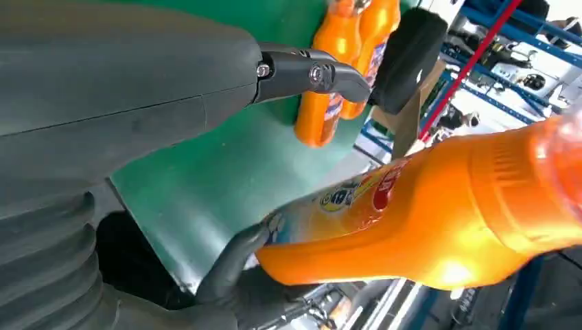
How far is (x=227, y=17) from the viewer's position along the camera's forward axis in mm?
310

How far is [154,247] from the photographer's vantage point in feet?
1.437

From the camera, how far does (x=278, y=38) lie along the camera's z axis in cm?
39.9

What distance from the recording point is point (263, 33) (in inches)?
14.48

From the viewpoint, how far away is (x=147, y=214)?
1.266 feet

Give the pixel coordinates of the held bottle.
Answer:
(440, 219)

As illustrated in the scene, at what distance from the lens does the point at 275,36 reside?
391 millimetres
